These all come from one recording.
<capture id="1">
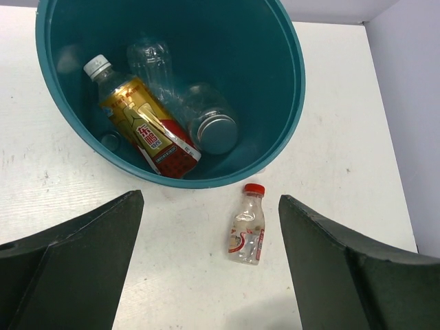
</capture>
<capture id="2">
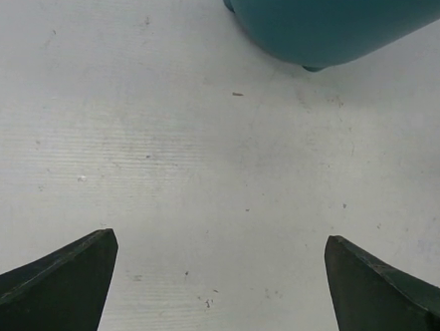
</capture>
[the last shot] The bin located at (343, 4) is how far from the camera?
295mm

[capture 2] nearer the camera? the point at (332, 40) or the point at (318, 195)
the point at (332, 40)

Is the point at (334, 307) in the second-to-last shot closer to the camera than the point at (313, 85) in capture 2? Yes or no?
yes

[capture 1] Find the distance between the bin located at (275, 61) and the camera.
307mm

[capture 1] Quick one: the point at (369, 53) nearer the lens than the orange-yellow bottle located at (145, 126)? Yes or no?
no

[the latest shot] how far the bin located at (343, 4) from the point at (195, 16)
199mm

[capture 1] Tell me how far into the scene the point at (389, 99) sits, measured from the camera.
758mm

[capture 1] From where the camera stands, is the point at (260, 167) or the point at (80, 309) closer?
the point at (80, 309)

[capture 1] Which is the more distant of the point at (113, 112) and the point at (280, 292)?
the point at (280, 292)

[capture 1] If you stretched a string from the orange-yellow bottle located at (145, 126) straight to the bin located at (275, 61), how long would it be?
173mm

